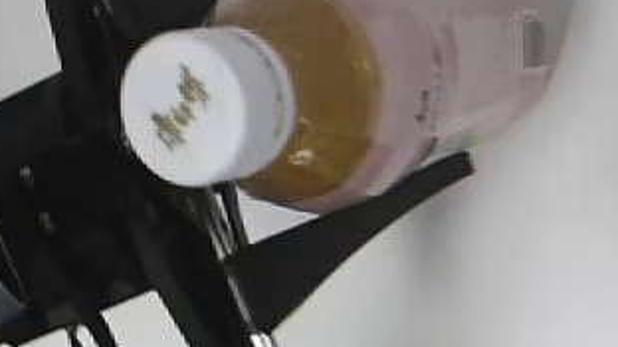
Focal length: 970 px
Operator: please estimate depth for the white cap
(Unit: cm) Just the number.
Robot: 18
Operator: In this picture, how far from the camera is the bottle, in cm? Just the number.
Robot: 21
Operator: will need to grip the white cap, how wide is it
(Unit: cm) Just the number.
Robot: 3
